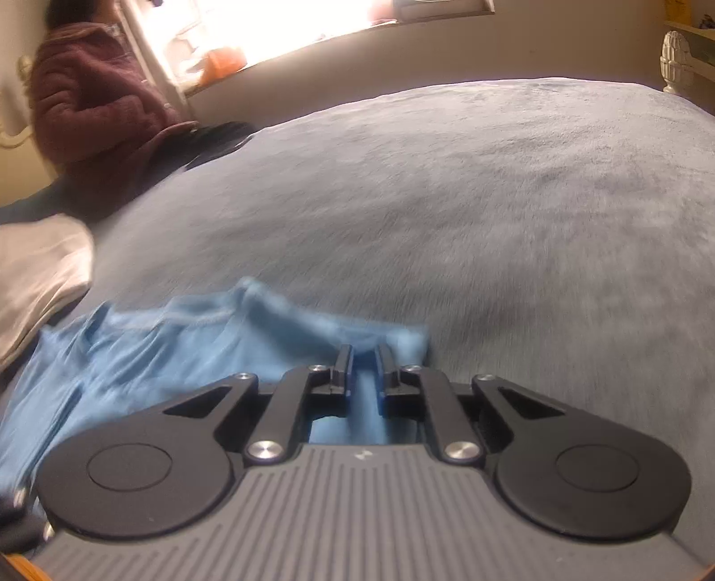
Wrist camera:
From the lens, the spot at pixel <405, 453> is about 6.2 centimetres away.
The depth of the spot at pixel <545, 512> is 4.2 centimetres.
In terms of distance to the camera, between the spot at pixel <220, 423> and the spot at pixel <320, 380> the larger belongs to the spot at pixel <320, 380>.
